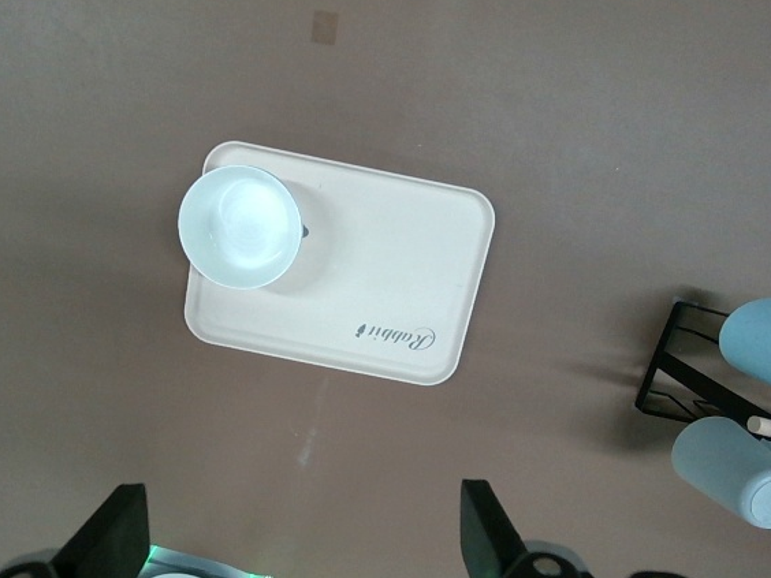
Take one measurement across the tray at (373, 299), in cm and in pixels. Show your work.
True size ≈ 22.1 cm
Opposite edges: (314, 364), (355, 166)
Size in pixels = √((355 − 314)² + (364 − 166)²) = 202 px
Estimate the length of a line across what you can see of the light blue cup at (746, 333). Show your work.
True size ≈ 6.3 cm
Opposite edges: (746, 304), (746, 373)
Size in pixels = 373 − 304 = 69 px
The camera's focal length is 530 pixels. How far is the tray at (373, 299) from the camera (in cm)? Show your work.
Distance from the camera = focal length × true size ÷ size in pixels = 530 × 22.1 ÷ 202 = 58.0 cm
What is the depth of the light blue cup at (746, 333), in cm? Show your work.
Distance from the camera = focal length × true size ÷ size in pixels = 530 × 6.3 ÷ 69 = 48.4 cm
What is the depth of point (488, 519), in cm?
12.5
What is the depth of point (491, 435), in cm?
61.3
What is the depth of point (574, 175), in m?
0.54
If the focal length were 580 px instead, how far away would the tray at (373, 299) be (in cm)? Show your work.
Distance from the camera = focal length × true size ÷ size in pixels = 580 × 22.1 ÷ 202 = 63.5 cm
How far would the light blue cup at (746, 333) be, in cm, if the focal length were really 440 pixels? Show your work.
Distance from the camera = focal length × true size ÷ size in pixels = 440 × 6.3 ÷ 69 = 40.2 cm
